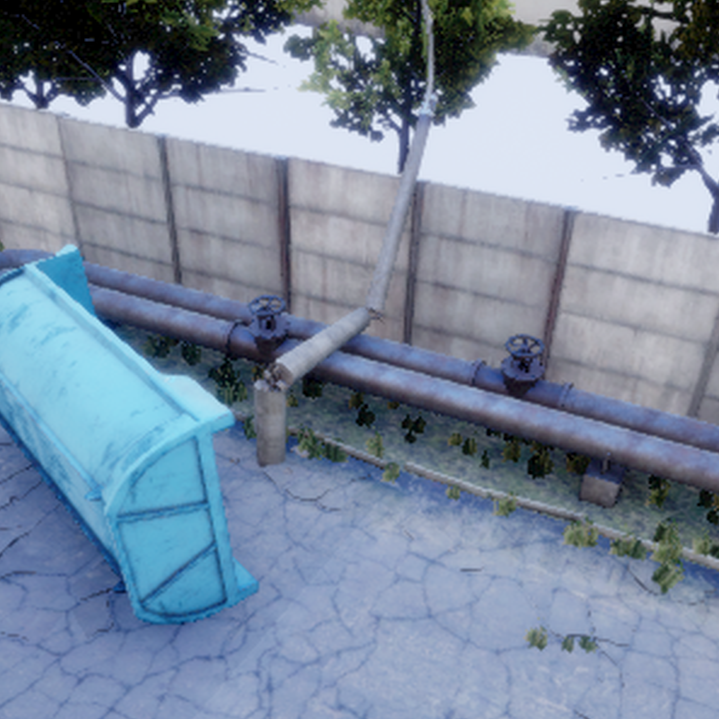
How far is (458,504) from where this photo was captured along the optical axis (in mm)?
12041

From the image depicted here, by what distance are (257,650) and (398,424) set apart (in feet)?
19.2

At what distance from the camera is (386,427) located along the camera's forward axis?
46.3 feet

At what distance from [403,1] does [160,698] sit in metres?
17.8

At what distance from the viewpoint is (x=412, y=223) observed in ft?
50.0

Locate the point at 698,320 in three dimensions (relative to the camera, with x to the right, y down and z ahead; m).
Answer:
(5.93, -0.61, 13.34)

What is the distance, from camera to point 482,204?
1449cm

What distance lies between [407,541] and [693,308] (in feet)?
21.5

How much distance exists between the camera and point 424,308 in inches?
624

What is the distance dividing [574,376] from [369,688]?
813cm

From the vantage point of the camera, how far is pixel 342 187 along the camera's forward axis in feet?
51.6

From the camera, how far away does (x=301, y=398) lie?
14957 millimetres

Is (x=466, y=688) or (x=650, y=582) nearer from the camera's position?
(x=466, y=688)

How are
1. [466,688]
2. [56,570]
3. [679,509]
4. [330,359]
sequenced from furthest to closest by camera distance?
[330,359] > [679,509] > [56,570] > [466,688]

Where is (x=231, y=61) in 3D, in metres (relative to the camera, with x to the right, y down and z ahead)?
(-3.27, -7.63, 21.80)

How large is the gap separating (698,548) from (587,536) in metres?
1.63

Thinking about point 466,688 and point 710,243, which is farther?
point 710,243

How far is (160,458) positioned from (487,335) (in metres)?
8.54

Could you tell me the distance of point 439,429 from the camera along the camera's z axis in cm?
1411

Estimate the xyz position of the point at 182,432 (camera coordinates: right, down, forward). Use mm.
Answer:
(-1883, 834, 8468)

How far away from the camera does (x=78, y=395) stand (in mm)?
9733

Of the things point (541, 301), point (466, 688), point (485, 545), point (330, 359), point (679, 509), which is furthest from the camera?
point (541, 301)
